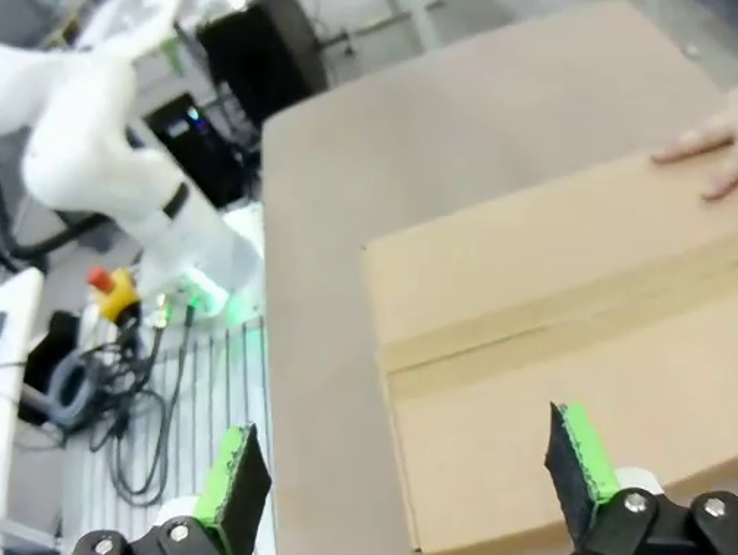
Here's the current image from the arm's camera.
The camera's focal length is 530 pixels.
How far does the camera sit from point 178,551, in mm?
89 mm from the camera.
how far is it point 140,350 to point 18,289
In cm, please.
Estimated: 33.4 cm.
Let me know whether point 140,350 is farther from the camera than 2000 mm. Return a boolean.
False
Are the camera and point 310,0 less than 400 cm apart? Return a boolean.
True
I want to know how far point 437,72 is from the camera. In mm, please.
Around 707 mm.
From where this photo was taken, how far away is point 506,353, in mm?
The camera is 337 mm from point 506,353.
